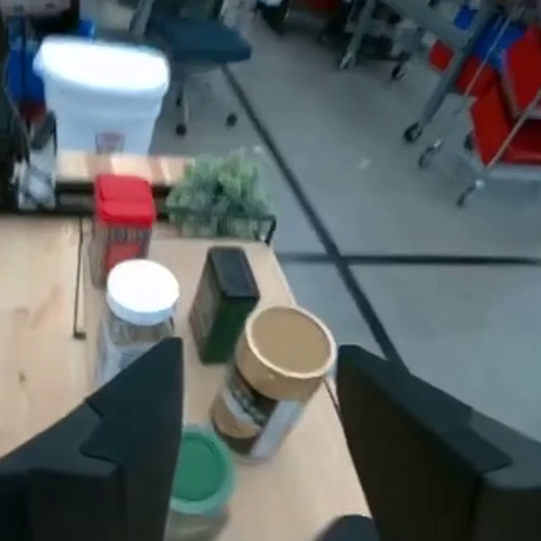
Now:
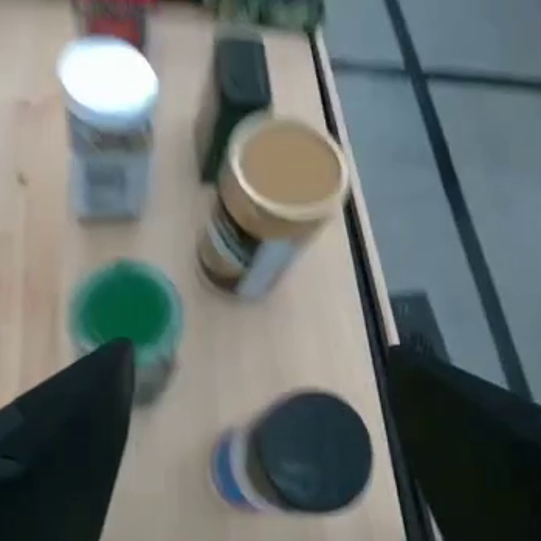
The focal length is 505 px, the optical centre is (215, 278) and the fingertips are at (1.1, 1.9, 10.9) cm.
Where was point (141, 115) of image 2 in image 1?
[171, 312]
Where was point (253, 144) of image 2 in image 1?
[261, 326]
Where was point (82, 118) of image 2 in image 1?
[125, 317]
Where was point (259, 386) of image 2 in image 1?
[282, 539]
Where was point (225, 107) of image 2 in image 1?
[223, 300]
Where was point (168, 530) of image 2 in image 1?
out of view
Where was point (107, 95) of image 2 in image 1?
[144, 299]
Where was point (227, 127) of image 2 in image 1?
[240, 315]
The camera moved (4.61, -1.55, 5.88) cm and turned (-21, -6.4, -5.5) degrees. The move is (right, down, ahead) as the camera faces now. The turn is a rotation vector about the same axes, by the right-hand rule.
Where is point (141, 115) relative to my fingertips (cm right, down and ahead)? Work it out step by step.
In image 1: (171, 312)
Lens distortion: small
Corrected for the turn = (171, 312) rotated by (21, 6.4, 5.5) degrees = (233, 121)
Parallax in x = 233 − 141 = 92 px
Pixels from centre = 233 − 215 = 18 px
Depth = (focal length × move right − pixels from centre × move ahead) ÷ parallax = (505 × 4.61 − 18 × 5.88) ÷ 92 = (2328.05 − 105.84) ÷ 92 = 2222.21 ÷ 92 = 24.2 cm
Right of the camera = (x − centre x) × depth ÷ focal length = (141 − 215) × 24.2 ÷ 505 = -3.5 cm
Down from the camera = (y − centre y) × depth ÷ focal length = (115 − 278) × 24.2 ÷ 505 = -7.8 cm
Offset = (right, down, depth) − fingertips = (-3.5, -7.8, 24.2) − (1.1, 1.9, 10.9) = (-4.6, -9.7, 13.3) cm
Between the fingers? no
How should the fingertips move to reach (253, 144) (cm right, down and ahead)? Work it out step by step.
In image 1: (261, 326)
Lens distortion: small
Corrected for the turn = (261, 326) rotated by (21, 6.4, 5.5) degrees = (326, 144)
Parallax in x = 326 − 253 = 73 px
Pixels from centre = 326 − 215 = 111 px
Depth = (focal length × move right − pixels from centre × move ahead) ÷ parallax = (505 × 4.61 − 111 × 5.88) ÷ 73 = (2328.05 − 652.68) ÷ 73 = 1675.37 ÷ 73 = 23.0 cm
Right of the camera = (x − centre x) × depth ÷ focal length = (253 − 215) × 23.0 ÷ 505 = 1.7 cm
Down from the camera = (y − centre y) × depth ÷ focal length = (144 − 278) × 23.0 ÷ 505 = -6.1 cm
Offset = (right, down, depth) − fingertips = (1.7, -6.1, 23.0) − (1.1, 1.9, 10.9) = (0.6, -8.0, 12.1) cm
Between the fingers? no
